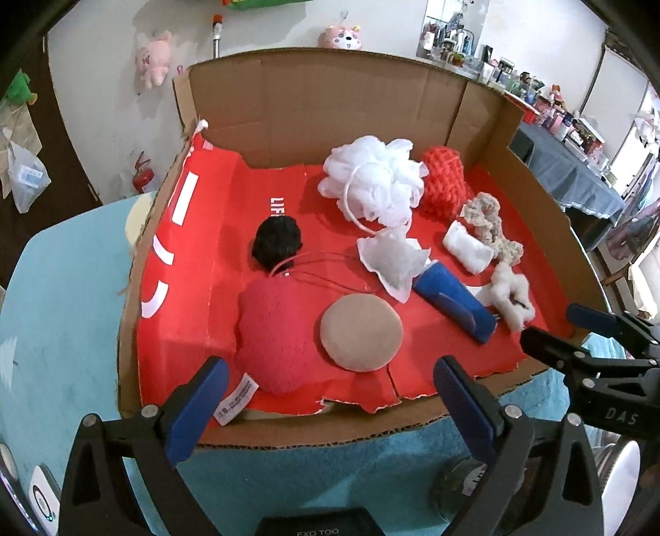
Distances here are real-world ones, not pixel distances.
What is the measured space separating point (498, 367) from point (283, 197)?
0.245 metres

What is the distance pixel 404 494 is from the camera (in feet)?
0.385

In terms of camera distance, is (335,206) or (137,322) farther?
(335,206)

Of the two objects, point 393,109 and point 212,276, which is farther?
point 393,109

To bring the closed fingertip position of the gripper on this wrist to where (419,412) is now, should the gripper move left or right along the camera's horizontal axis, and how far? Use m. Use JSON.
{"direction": "right", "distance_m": 0.048}

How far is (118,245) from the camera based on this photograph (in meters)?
0.196

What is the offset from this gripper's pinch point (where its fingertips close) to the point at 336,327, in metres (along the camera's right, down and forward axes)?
(0.004, -0.009, 0.029)

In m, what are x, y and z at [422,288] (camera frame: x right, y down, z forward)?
(0.070, 0.002, 0.183)

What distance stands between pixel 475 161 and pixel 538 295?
0.196m

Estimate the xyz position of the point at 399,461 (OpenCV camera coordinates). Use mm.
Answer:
(44, 113, 130)

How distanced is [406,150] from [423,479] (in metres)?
0.254

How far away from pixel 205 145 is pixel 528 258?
363mm

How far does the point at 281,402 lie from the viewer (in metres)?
0.131

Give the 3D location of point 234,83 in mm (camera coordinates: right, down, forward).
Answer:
(-87, -185, 163)

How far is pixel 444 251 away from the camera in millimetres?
216

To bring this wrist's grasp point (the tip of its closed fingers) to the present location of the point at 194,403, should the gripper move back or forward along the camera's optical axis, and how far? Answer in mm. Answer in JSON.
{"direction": "back", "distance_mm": 57}

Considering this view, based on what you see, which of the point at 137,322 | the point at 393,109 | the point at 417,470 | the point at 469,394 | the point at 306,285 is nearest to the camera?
the point at 469,394

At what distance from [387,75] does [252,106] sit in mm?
134

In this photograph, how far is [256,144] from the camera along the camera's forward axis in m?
0.228

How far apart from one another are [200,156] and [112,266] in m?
0.141

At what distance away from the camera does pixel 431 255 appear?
21.1 centimetres

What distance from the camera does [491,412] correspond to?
0.204ft

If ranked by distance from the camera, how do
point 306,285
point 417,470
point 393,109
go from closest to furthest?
point 417,470
point 306,285
point 393,109

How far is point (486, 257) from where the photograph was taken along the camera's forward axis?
0.194 metres

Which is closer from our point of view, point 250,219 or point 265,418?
point 265,418

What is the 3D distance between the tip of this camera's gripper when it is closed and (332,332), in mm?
27

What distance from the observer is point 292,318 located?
0.474 ft
